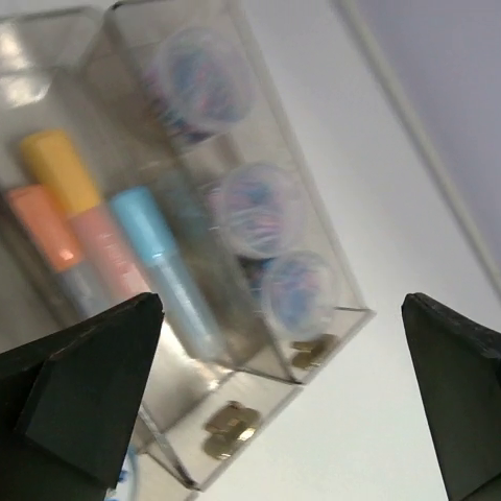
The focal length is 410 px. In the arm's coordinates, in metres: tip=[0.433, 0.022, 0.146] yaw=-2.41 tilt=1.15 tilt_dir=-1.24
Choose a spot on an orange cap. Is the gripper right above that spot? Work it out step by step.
Orange cap: at (36, 208)
Spot straight below the gripper: (145, 302)
Gap right in the image ≈ -0.063 m
Gap up in the image ≈ 0.048 m
Image right, in the arm's axes = (cos(yaw), sin(yaw)) = (cos(-2.41), sin(-2.41)) = (-0.744, -0.668)
Image up, in the arm's axes = (-sin(yaw), cos(yaw)) = (0.668, -0.744)
Move = gap right · image right + gap up · image up = -0.063 · (-0.744, -0.668) + 0.048 · (0.668, -0.744) = (0.079, 0.006) m
Target = tip + move = (0.433, 0.022) + (0.079, 0.006) = (0.512, 0.028) m
Distance to move = √(0.079² + 0.006²) = 0.079 m
Lined up (within 0.02 m)? 0.079 ≥ 0.02, so no
